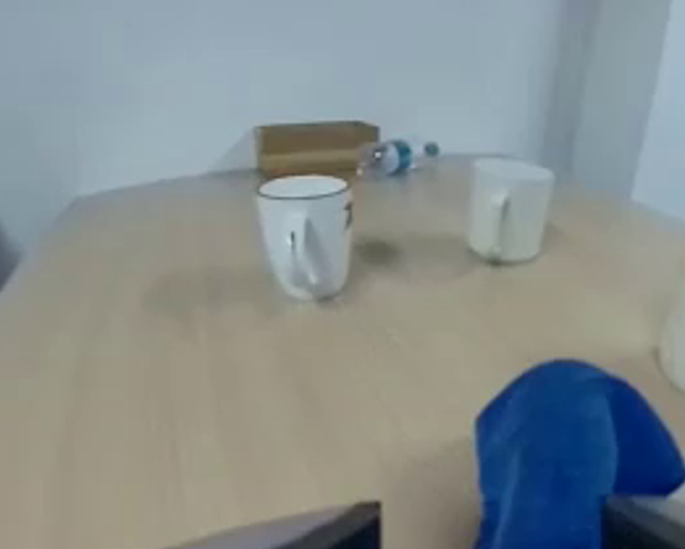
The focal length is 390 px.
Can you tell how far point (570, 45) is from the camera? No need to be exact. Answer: 92 centimeters
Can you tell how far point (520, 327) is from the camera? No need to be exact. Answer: 30 centimeters
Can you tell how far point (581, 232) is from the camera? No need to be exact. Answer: 49 centimeters
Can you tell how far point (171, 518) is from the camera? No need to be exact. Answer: 19 centimeters
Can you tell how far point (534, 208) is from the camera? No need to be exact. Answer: 38 centimeters
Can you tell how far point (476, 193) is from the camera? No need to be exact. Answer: 40 centimeters
